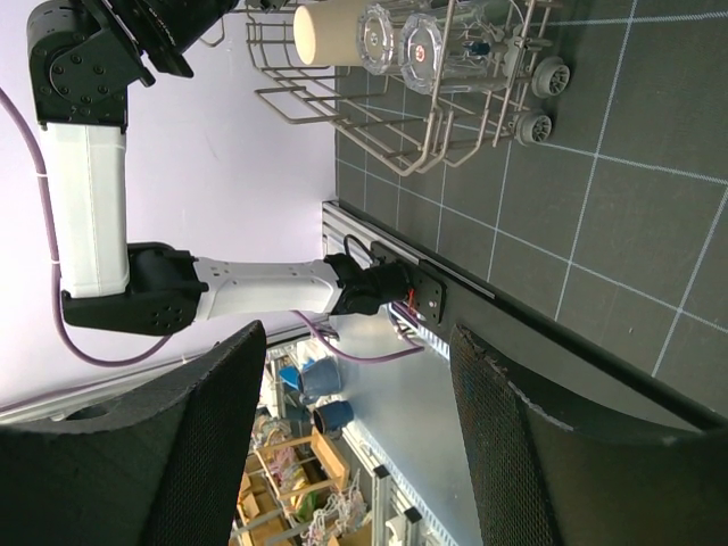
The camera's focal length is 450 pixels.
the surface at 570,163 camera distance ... 43.1 cm.
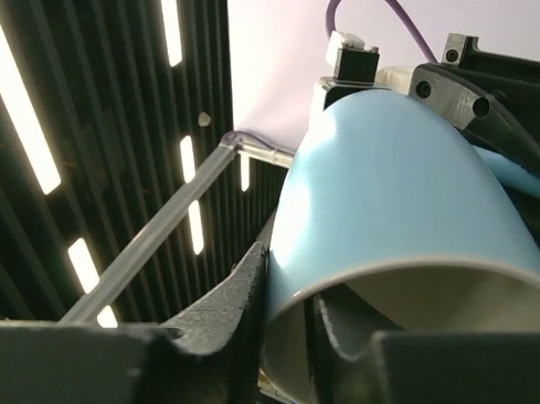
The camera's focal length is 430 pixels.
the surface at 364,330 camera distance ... 7.5 cm.
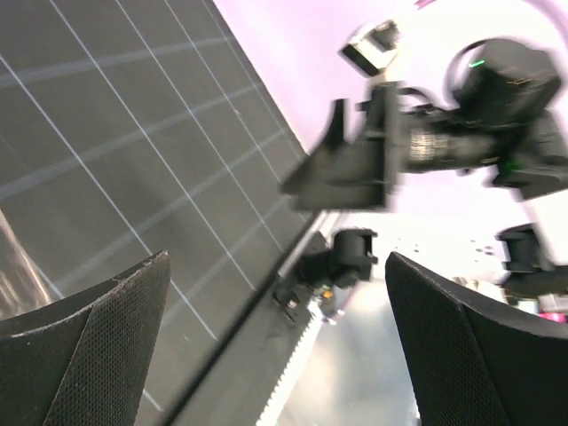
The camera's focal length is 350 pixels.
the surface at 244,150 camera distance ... 64.3 cm.
